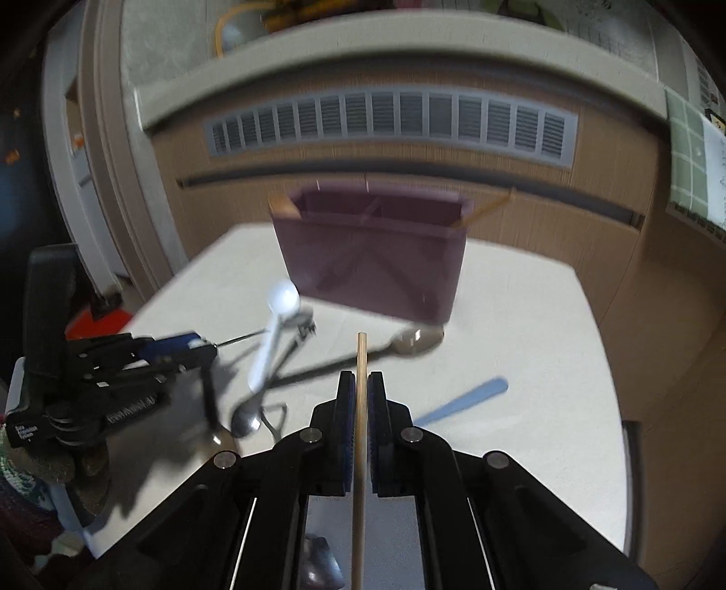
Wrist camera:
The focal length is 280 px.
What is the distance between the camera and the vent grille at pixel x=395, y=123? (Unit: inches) Around 12.1 in
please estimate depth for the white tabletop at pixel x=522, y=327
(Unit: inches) Around 9.9 in
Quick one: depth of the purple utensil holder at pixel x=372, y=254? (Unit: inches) Around 9.2 in
